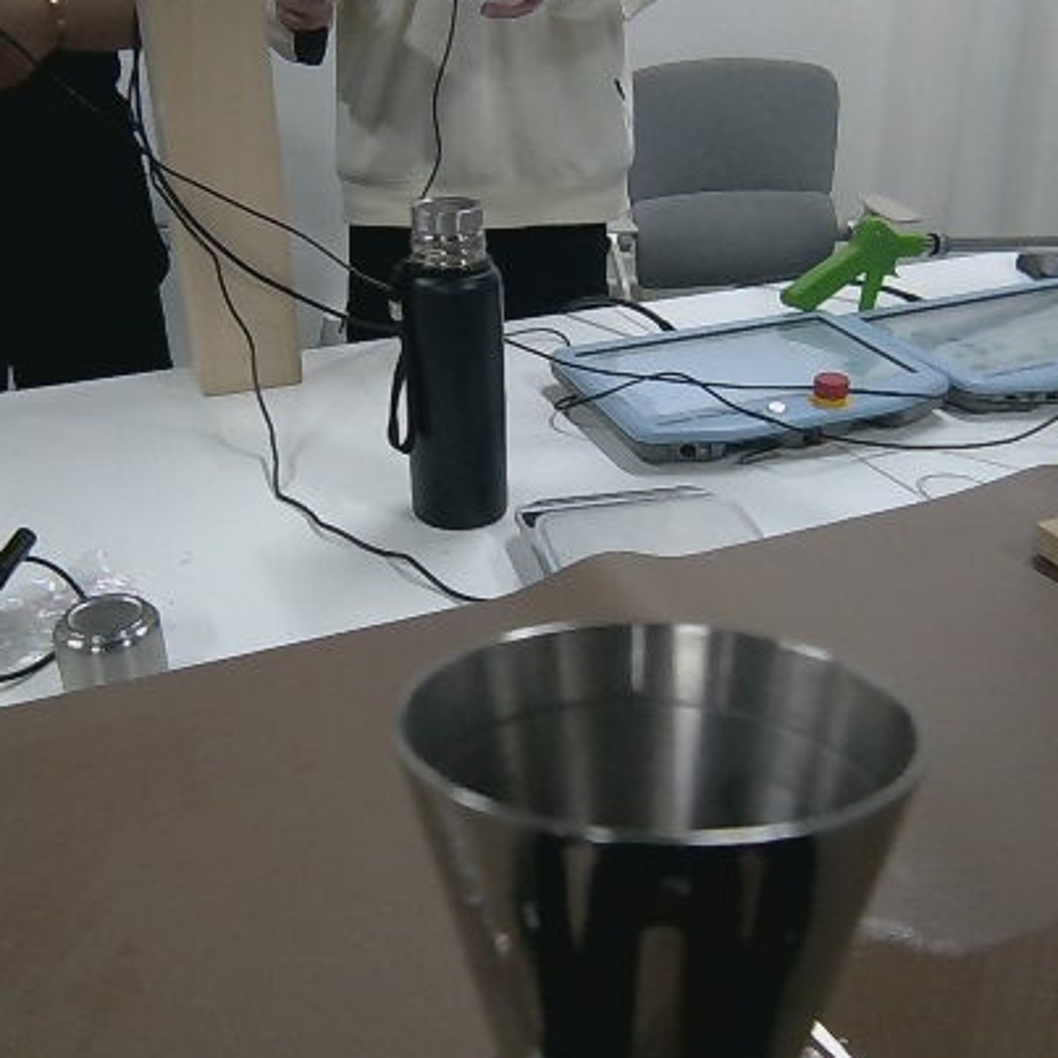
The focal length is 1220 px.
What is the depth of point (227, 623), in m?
0.760
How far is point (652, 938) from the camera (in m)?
0.176
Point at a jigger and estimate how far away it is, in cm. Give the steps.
Location: (647, 938)
Opposite edges: (437, 859), (883, 859)
Size in the image = 883 - 437 = 446 px
Physical size: about 6.8 cm
Depth = focal length * physical size / size in the image = 1220 * 6.8 / 446 = 18.6 cm
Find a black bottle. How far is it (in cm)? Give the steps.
Location: (447, 287)
Opposite edges: (447, 197), (453, 528)
Size in the image = sqrt((453 - 447)^2 + (528 - 197)^2) = 331 px
Physical size: about 23.1 cm
Depth = focal length * physical size / size in the image = 1220 * 23.1 / 331 = 85.1 cm
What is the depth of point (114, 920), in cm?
40.2
